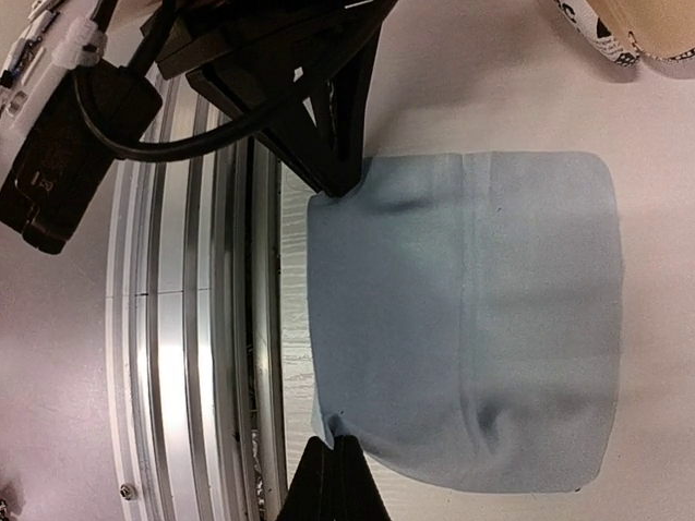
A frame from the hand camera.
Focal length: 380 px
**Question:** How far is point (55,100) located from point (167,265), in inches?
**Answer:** I get 5.2 inches.

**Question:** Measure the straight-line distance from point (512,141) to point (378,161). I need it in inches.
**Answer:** 2.4 inches

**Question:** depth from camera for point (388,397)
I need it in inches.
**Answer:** Depth: 5.8 inches.

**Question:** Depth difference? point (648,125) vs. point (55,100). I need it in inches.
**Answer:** It's 2.4 inches farther away.

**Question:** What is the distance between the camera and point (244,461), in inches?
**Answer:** I'd say 6.4 inches.

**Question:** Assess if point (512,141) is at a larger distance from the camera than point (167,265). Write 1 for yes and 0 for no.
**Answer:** 0

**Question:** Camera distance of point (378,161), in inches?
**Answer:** 6.5 inches, roughly.

